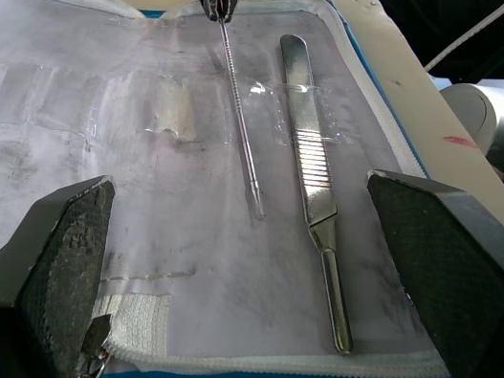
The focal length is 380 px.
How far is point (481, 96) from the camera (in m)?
0.30
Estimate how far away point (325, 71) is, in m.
0.14
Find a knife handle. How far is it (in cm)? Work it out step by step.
Position in the image: (340, 324)
Edge pixels: (326, 249), (345, 354)
Size in the image = sqrt((345 - 326)^2 + (354 - 249)^2) = 107 px
Physical size: about 2.3 cm
Depth = focal length * physical size / size in the image = 380 * 2.3 / 107 = 8.2 cm
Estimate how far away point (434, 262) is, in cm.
7.1
